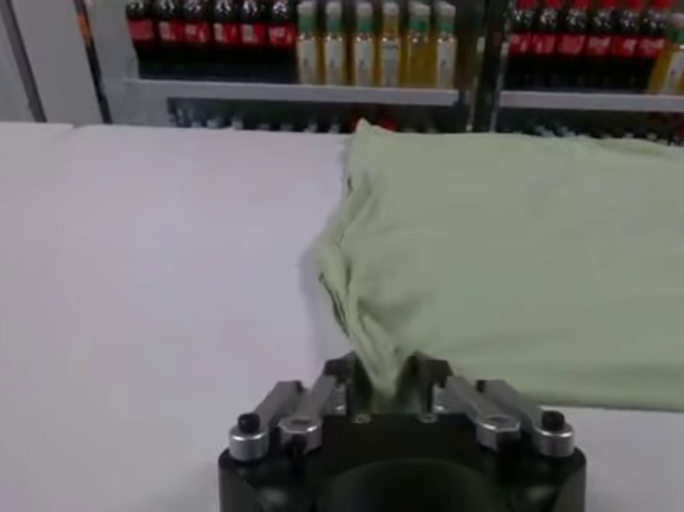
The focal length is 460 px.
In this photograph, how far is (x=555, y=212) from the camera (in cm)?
40.4

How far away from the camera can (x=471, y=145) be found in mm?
504

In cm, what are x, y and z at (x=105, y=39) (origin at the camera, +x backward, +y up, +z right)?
(-119.1, 55.0, -60.2)

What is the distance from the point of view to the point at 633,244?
1.187 ft

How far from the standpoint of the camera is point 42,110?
194.2cm

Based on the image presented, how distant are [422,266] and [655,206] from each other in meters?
0.238

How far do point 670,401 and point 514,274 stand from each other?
0.124m

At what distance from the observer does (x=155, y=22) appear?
111.6cm

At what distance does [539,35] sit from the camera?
1105 millimetres

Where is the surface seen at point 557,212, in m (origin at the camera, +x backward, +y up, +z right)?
(-0.404, 0.039, 0.193)

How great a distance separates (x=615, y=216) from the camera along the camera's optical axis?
397 millimetres

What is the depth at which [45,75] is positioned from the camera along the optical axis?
6.140 ft

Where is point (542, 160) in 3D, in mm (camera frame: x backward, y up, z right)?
(-477, 100, 211)

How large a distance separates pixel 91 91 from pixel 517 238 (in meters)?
2.026

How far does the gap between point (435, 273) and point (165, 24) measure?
3.493 feet

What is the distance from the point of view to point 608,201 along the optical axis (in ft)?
1.370
